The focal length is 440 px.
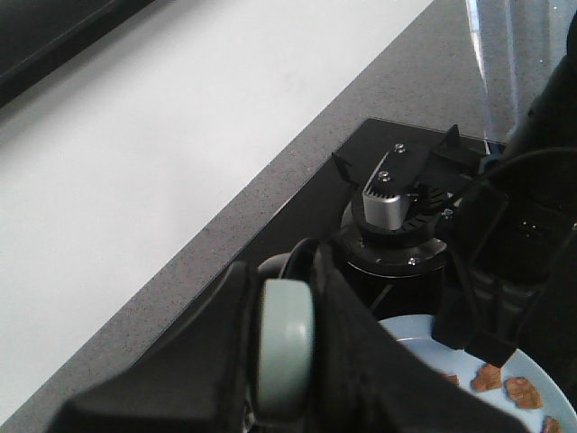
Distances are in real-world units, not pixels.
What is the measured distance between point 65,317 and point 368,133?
1.611 feet

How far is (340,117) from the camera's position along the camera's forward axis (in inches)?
29.38

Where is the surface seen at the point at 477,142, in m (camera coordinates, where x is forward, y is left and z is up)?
(0.577, -0.244, 0.069)

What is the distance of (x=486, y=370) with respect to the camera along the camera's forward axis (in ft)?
1.24

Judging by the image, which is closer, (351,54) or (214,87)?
(214,87)

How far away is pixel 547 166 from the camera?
229mm

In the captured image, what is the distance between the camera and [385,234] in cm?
48.7

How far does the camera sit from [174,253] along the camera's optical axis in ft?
2.16

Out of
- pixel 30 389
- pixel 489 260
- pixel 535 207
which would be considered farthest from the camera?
pixel 30 389

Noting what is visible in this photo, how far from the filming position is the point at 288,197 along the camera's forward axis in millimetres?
652

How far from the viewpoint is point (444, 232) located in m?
0.30

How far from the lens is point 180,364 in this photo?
0.07 meters

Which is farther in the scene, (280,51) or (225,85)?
(280,51)

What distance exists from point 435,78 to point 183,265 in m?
0.49

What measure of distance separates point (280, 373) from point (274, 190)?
0.58 meters

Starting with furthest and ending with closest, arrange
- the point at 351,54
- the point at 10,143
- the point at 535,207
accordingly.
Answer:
the point at 351,54 > the point at 10,143 > the point at 535,207

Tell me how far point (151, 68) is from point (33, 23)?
0.506ft

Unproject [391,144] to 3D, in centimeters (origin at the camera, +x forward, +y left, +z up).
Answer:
(64.0, -14.8, 7.5)

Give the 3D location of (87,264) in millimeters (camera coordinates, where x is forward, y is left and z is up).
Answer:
(568, 258, -87)

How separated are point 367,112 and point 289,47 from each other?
0.16 meters

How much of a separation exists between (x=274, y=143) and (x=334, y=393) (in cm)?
65.4

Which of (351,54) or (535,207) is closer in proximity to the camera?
(535,207)

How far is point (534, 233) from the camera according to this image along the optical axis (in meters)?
0.25
